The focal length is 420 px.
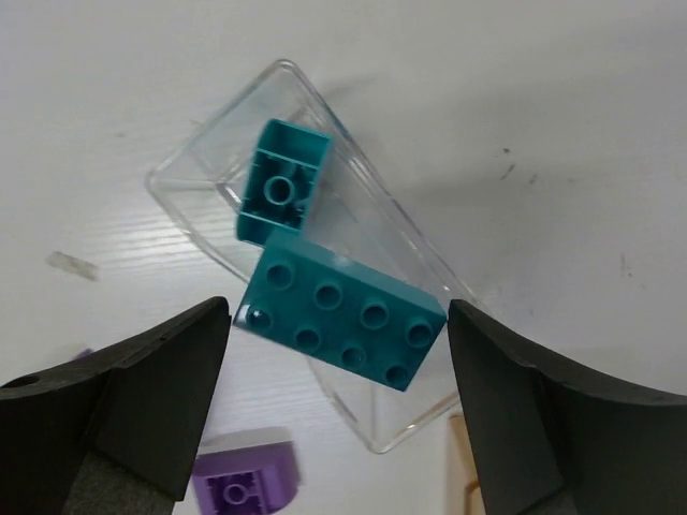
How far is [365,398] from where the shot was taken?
255 millimetres

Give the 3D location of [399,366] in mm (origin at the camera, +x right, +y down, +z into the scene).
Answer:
(15, 35, 133)

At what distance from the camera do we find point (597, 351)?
245 millimetres

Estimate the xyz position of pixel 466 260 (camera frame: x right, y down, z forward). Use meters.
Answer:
(0.064, 0.003, 0.239)

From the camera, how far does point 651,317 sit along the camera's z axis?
0.240 meters

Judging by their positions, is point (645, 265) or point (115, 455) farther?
point (645, 265)

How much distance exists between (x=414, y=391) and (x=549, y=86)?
0.187 meters

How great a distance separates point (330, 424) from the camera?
0.258 m

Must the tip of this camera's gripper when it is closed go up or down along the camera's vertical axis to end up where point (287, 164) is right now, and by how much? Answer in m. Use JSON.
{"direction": "up", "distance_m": 0.060}

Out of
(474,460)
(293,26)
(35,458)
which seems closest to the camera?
(35,458)

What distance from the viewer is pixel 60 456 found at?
0.217 ft

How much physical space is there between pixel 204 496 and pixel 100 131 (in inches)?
8.63

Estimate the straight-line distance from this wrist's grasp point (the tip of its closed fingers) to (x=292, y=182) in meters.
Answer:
0.071

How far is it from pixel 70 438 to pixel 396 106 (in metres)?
0.205

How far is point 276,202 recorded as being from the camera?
0.194m

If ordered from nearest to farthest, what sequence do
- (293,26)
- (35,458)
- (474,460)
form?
(35,458) < (474,460) < (293,26)

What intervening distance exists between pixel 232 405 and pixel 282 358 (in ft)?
0.146

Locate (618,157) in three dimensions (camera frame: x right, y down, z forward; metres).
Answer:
(0.145, -0.053, 0.227)

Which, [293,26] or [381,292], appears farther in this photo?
[293,26]

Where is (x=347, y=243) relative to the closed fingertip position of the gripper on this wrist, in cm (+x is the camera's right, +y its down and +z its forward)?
(0.3, -2.6, 9.1)

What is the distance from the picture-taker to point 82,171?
23.9 cm

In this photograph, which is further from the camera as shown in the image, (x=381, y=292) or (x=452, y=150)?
(x=452, y=150)

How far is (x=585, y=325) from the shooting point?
243 mm

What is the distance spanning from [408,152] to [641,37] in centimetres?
13.4

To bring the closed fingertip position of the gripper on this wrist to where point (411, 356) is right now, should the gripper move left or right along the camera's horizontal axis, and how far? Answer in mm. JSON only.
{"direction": "right", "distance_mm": 24}

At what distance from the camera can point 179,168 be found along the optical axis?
23.7 cm

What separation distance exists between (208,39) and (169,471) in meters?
0.211
